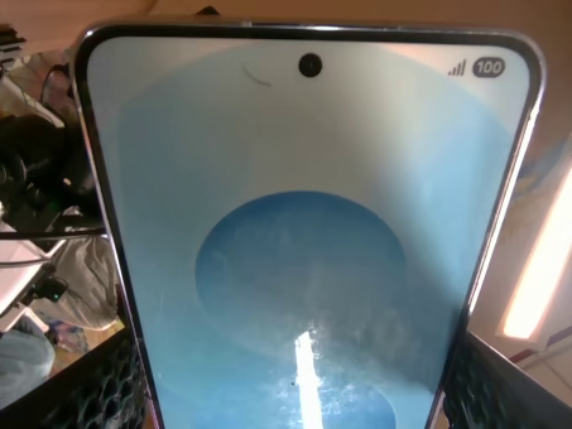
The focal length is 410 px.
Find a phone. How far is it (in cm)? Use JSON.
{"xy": [306, 146], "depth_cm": 6.3}
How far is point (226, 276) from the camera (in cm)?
7.4
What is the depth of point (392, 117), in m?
0.060
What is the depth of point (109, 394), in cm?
7.6
